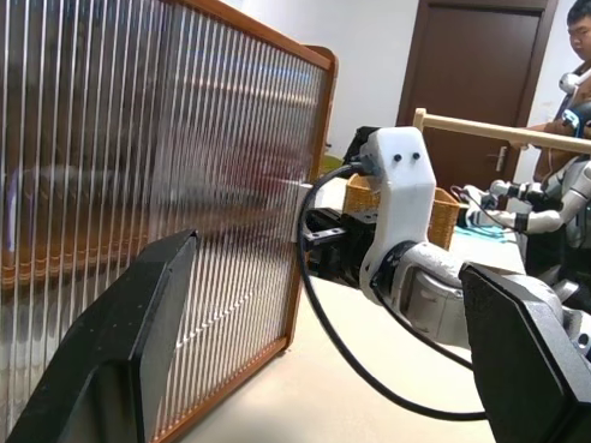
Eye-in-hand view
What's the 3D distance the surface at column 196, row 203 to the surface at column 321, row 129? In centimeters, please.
19.5 cm.
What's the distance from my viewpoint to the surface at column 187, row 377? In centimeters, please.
35.9 cm.
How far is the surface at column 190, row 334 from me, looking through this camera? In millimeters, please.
348 mm.
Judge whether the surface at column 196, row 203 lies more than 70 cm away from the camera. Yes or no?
No.
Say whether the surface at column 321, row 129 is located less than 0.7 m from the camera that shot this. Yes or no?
Yes.
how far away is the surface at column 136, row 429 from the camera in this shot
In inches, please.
3.0 in.
